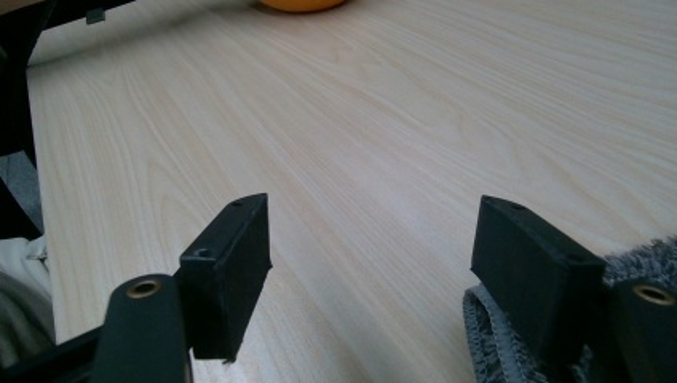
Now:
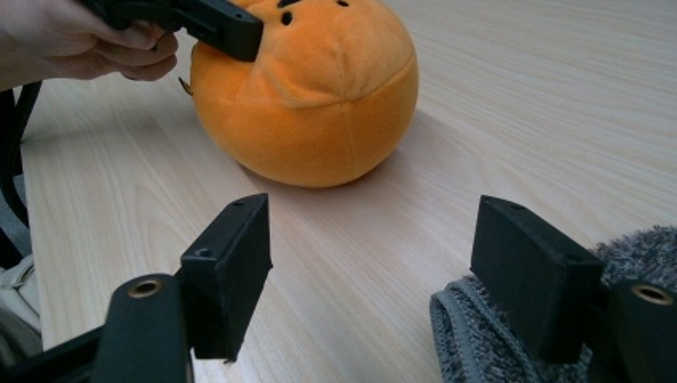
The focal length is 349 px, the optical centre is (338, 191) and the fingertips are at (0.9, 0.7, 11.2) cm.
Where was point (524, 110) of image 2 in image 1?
[563, 91]
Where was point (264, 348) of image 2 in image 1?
[282, 338]
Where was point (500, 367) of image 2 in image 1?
[544, 373]
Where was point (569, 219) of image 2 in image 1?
[613, 211]
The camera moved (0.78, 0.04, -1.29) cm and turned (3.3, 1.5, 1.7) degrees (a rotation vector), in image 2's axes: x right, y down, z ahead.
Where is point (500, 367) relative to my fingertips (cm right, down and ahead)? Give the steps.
In image 1: (544, 373)
Lens distortion: small
Corrected for the turn = (544, 373) rotated by (-3.3, -1.5, -1.7) degrees = (544, 390)
Shift in x = 544 - 500 = 44 px
Pixels from centre = 544 - 338 = 206 px
Depth = (focal length * move right - pixels from centre * move ahead) / shift = (349 * 0.78 - 206 * (-1.29)) / 44 = (272.22 - (-265.74)) / 44 = 537.96 / 44 = 12.2 cm
Right of the camera ≈ 5.7 cm
Down from the camera ≈ 6.3 cm
From the fingertips = (right, down, depth) - fingertips = (5.7, 6.3, 12.2) - (0.9, 0.7, 11.2) = (4.8, 5.6, 1.0) cm
Would the fingertips close on that exact spot? no
